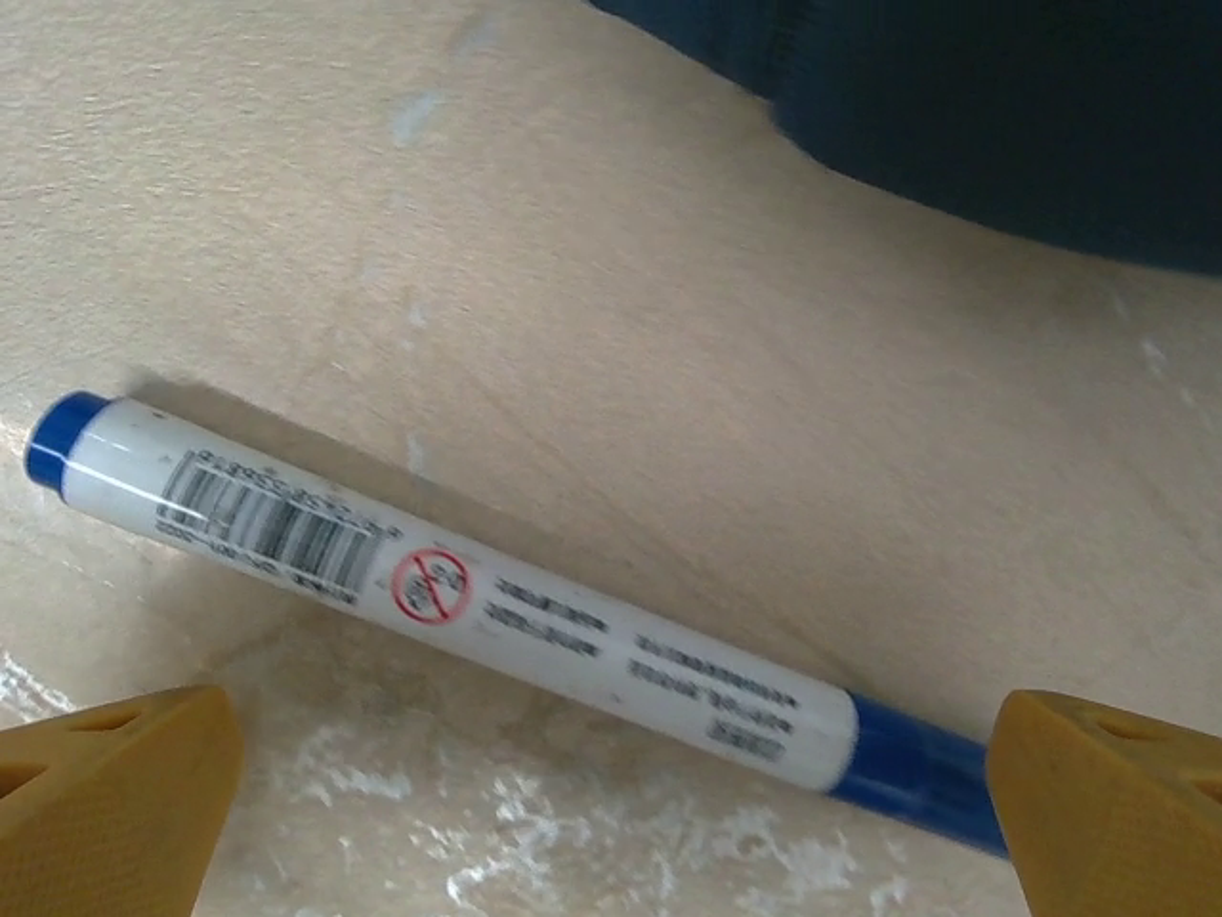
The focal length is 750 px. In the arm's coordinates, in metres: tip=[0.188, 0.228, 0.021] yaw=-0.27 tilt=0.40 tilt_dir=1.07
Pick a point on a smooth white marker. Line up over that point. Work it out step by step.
Smooth white marker: pixel (480, 595)
Going straight down, the gripper lands at: (612, 725)
Offset right in the image: about -0.015 m
Offset up in the image: about 0.018 m
Image right, in the arm's axes = (cos(yaw), sin(yaw)) = (cos(-0.27), sin(-0.27)) = (0.964, -0.267)
Image up, in the arm's axes = (-sin(yaw), cos(yaw)) = (0.267, 0.964)
Move = offset right * image right + offset up * image up = -0.015 * (0.964, -0.267) + 0.018 * (0.267, 0.964) = (-0.010, 0.021) m
Goal = tip + move = (0.188, 0.228) + (-0.010, 0.021) = (0.178, 0.249) m
Length of the move = sqrt((-0.010)^2 + 0.021^2) = 0.023 m
Lined up to begin with (within 0.02 m)? 0.023 >= 0.02, so no
